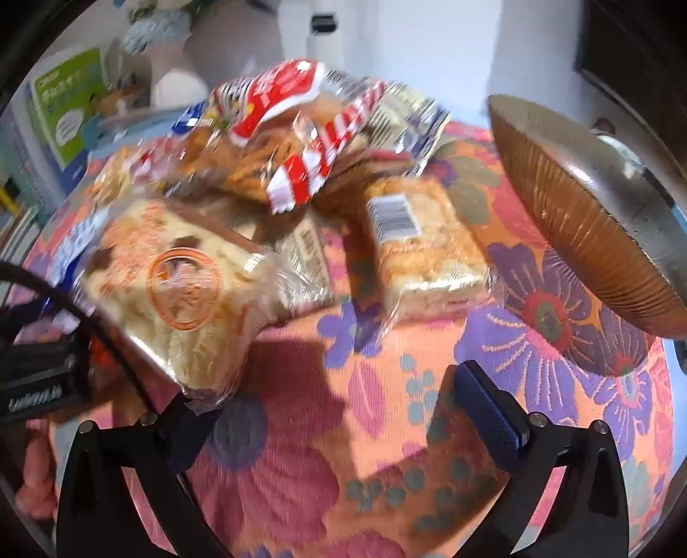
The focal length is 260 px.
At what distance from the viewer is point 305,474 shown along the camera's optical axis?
89 mm

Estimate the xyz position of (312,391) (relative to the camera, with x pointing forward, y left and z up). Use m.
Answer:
(0.110, 0.013, -0.046)

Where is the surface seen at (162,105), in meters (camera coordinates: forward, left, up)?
(0.186, 0.197, 0.199)

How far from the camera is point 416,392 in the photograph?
0.11 m

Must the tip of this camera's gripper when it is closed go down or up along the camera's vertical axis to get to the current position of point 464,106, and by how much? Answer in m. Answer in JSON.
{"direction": "up", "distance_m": 0.276}

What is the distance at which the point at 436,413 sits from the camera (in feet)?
0.34

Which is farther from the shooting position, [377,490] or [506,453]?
[377,490]

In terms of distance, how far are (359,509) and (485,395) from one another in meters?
0.07

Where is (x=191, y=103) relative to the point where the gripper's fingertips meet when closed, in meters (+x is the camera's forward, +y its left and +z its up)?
(0.082, 0.174, 0.248)

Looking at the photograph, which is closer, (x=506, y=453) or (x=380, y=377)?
(x=506, y=453)

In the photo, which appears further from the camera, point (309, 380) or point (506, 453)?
point (309, 380)

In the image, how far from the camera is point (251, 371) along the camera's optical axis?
0.11m

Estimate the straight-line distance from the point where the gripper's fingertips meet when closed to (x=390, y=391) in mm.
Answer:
31

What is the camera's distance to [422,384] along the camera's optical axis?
0.11 m

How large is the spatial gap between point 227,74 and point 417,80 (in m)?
0.24

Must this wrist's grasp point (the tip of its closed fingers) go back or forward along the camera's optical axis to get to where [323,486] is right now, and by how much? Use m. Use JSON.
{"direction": "back", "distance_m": 0.043}

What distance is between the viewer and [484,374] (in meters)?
0.09

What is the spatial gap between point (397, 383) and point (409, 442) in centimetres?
2.8

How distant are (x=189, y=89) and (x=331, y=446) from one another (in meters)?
0.36

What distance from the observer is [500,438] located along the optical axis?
0.205ft

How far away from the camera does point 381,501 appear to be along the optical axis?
0.08 metres

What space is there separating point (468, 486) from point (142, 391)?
0.17 meters

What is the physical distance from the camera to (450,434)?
9.7 centimetres

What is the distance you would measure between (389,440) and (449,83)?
370mm

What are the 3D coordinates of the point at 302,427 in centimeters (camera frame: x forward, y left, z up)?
(10.1, 1.7, -6.0)
